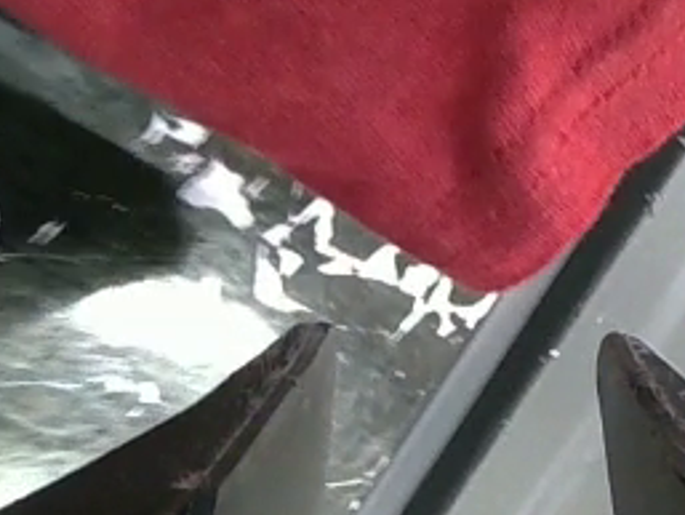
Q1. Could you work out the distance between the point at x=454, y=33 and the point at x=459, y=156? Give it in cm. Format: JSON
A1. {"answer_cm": 1.8}

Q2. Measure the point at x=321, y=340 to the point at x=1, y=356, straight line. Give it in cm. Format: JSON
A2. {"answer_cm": 4.0}

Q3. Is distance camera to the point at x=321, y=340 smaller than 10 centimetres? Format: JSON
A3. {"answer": false}

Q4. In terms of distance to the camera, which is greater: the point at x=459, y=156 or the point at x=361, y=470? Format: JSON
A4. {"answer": "point at x=361, y=470"}

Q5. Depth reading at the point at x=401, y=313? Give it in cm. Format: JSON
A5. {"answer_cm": 19.8}

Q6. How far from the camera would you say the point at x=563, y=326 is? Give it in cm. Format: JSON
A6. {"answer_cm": 25.5}

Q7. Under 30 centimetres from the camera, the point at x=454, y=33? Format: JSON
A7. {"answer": true}

